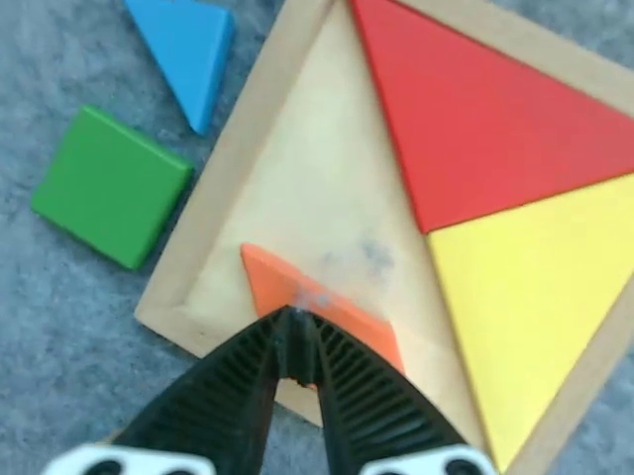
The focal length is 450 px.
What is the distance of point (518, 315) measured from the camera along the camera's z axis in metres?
0.12

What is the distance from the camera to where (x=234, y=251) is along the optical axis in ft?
0.42

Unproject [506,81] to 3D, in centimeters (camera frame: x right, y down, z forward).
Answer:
(4.5, -3.9, 11.2)

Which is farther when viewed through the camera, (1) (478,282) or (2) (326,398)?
(1) (478,282)

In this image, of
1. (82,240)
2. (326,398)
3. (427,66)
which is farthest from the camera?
(82,240)

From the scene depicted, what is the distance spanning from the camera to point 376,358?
0.338 feet

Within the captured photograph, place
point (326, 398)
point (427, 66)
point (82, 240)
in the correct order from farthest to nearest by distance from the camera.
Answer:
point (82, 240)
point (427, 66)
point (326, 398)

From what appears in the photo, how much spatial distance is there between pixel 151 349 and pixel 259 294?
0.135ft

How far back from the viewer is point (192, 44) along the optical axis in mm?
120

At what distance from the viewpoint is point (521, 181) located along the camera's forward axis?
4.46 inches

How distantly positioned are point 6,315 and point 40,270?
0.063ft

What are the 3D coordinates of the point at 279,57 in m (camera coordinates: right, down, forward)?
(-0.013, -0.048, 0.118)

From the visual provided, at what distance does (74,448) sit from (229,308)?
73mm

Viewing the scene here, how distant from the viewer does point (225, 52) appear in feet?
0.40

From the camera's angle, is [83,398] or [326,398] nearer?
[326,398]

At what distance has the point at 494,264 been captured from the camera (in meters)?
0.12

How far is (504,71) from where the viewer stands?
0.368 ft

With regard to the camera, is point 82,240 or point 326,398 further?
point 82,240

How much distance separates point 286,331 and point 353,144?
0.05 m

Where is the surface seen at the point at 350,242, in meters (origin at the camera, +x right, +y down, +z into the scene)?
(0.006, 0.001, 0.125)

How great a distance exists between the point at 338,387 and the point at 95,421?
0.09 m

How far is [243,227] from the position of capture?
0.13 m

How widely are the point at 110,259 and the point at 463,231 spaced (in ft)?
0.34
